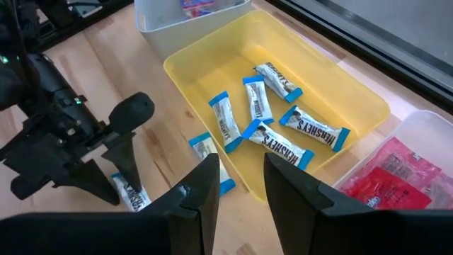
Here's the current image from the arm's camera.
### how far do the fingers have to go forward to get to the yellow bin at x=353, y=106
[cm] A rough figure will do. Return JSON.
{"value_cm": 20}

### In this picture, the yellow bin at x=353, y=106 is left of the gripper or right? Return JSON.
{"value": "right"}

